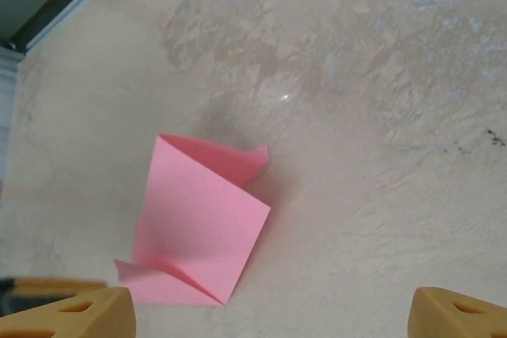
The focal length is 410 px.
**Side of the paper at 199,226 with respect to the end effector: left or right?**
My answer: left.

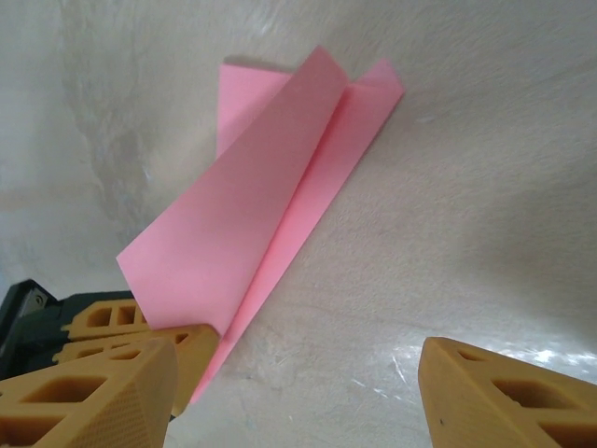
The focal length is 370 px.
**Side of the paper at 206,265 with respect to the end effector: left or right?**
My answer: left.

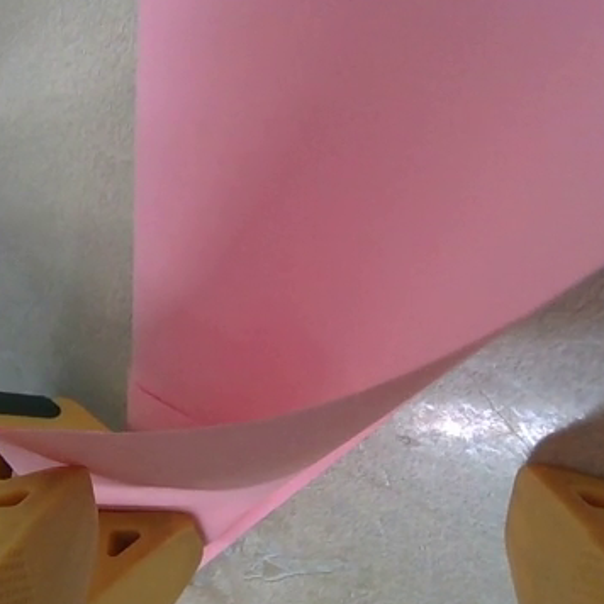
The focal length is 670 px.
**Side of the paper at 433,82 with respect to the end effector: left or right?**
My answer: right.

